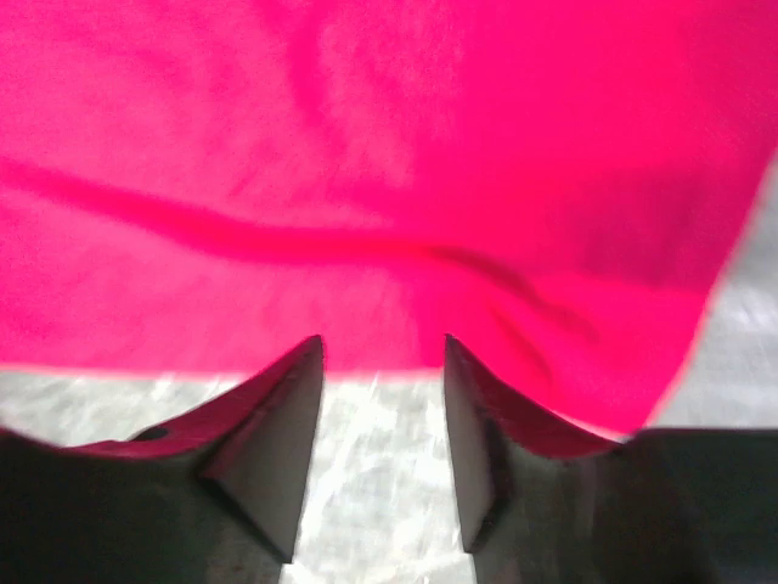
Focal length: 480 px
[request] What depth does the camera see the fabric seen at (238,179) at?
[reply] Approximately 18.1 cm.
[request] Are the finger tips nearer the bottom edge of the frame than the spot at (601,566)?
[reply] No.
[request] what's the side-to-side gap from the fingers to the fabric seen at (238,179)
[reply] Left 5.6 cm.
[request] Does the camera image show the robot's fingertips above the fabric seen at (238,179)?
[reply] No.
